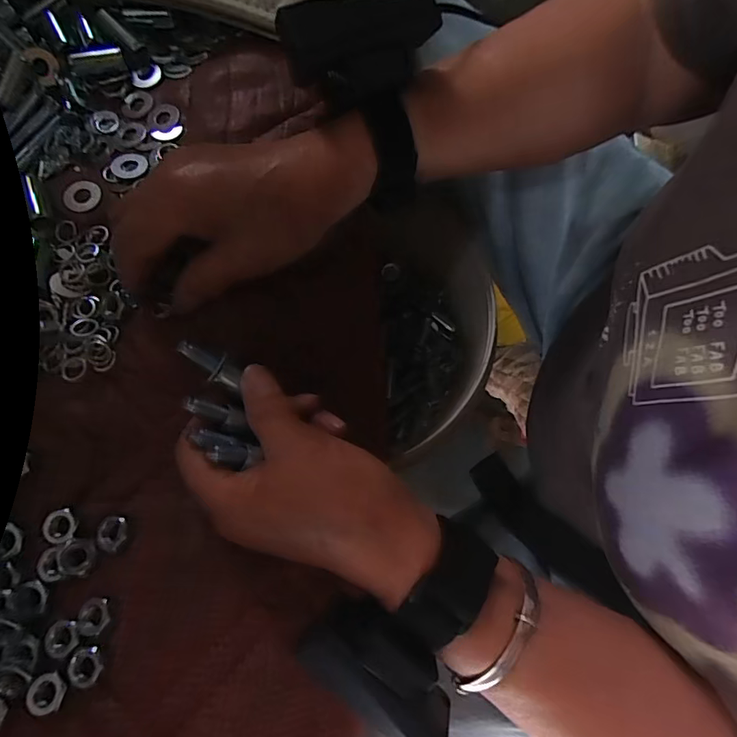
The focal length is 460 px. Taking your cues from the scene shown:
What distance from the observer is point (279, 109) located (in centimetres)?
29.5

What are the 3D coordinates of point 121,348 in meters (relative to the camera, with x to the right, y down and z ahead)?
(-0.136, -0.011, 0.253)

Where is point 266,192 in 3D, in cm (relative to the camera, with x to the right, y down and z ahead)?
(-4.7, -8.1, 21.1)

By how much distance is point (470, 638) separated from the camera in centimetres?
18.4

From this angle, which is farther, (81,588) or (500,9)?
(500,9)

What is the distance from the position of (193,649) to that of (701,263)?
28.2cm

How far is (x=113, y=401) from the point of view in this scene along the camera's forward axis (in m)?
0.245

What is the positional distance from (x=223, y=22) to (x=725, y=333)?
13.29 inches

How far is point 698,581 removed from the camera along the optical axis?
164 millimetres

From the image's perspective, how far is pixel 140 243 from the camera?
21.8 centimetres

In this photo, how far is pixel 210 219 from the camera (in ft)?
0.699

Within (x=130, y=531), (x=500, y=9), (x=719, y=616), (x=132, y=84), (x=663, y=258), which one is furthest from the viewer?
(x=500, y=9)

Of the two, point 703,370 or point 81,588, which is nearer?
point 703,370

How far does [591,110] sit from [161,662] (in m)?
0.355

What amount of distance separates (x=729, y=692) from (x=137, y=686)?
0.792ft

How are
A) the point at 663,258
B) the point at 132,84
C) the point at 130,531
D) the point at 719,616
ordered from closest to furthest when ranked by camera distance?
the point at 719,616, the point at 663,258, the point at 130,531, the point at 132,84

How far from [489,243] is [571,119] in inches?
5.89

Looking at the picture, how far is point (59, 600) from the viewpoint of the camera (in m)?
0.218

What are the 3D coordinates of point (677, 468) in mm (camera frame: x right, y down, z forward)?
(118, 38, 176)

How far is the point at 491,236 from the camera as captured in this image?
0.394m

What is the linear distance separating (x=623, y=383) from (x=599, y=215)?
7.69 inches

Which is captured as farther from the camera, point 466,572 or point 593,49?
point 593,49

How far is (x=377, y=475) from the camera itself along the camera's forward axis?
199 millimetres
